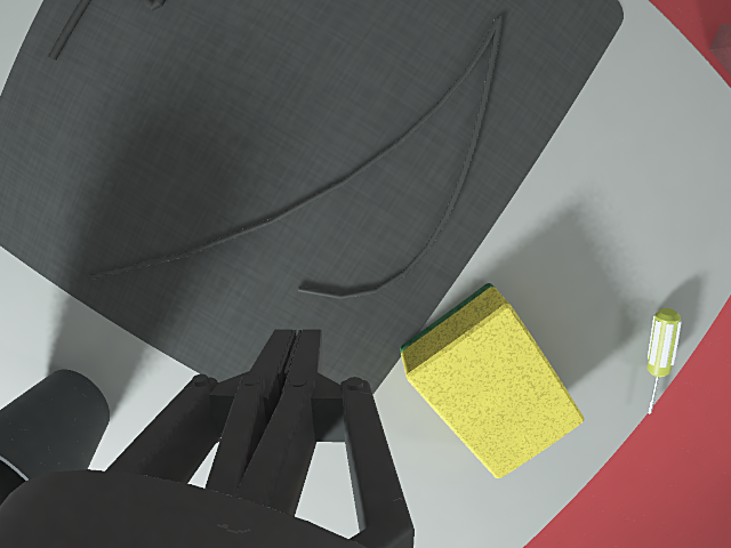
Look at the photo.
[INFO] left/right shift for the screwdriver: right: 226 millimetres
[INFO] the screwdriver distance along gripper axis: 109 millimetres
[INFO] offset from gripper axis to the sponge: right: 92 millimetres, then down: 63 millimetres
